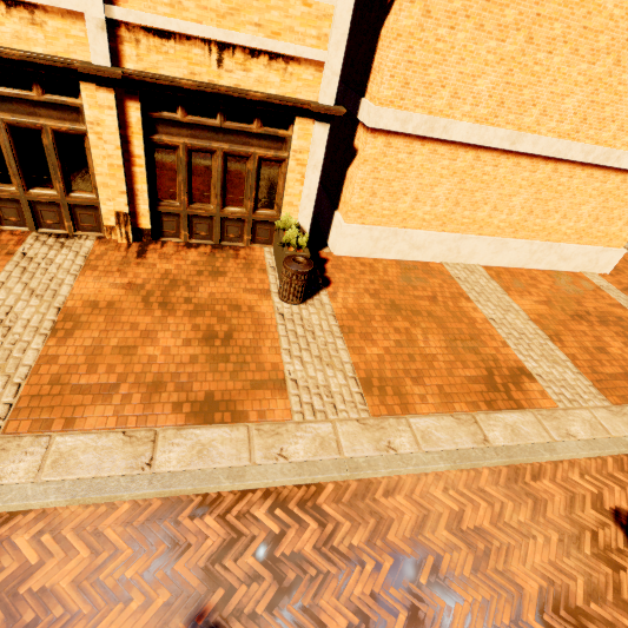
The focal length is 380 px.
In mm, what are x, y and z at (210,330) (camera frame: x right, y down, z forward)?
(-1890, 300, 6831)

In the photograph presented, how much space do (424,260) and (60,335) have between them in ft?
28.5

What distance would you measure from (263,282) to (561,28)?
7866 millimetres

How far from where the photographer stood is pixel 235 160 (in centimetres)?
821

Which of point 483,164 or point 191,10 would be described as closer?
point 191,10

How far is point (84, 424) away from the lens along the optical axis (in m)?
5.00

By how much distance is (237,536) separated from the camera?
442cm

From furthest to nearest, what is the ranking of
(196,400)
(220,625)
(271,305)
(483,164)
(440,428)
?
(483,164) → (271,305) → (440,428) → (196,400) → (220,625)

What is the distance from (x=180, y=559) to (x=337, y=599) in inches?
70.0

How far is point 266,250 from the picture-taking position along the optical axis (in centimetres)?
936

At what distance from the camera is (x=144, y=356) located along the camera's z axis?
6073 mm

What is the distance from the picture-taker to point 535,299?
33.0 ft

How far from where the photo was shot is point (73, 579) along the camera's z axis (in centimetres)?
383

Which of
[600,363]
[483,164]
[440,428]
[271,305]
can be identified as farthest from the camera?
[483,164]

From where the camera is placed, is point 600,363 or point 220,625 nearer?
point 220,625

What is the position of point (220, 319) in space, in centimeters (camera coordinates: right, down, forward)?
(-176, 11, 710)

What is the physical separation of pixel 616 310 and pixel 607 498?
264 inches

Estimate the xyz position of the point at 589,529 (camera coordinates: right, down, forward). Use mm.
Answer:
(3891, 3048, 5357)

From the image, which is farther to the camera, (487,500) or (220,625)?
(487,500)

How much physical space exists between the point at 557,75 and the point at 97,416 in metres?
10.9

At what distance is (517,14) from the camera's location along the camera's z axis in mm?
7259

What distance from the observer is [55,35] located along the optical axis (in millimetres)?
6150

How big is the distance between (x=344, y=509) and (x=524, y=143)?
350 inches
